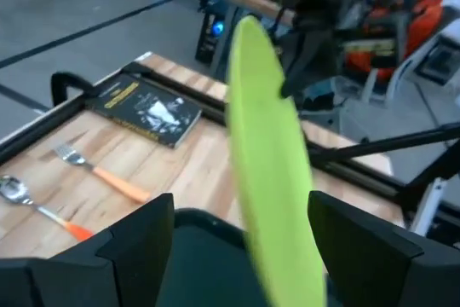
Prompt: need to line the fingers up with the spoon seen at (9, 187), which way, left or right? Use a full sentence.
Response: Aligning the TCP with the spoon seen at (9, 187) requires a shift to the left.

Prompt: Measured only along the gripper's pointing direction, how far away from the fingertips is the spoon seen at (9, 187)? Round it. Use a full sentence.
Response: The forward distance from the fingertips along the approach axis to the spoon seen at (9, 187) is 26 cm.

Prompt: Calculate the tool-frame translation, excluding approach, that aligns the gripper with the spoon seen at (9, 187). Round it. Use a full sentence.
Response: The alignment correction needed for the spoon seen at (9, 187) in the tool frame is 31 cm to the left and 12 cm down.

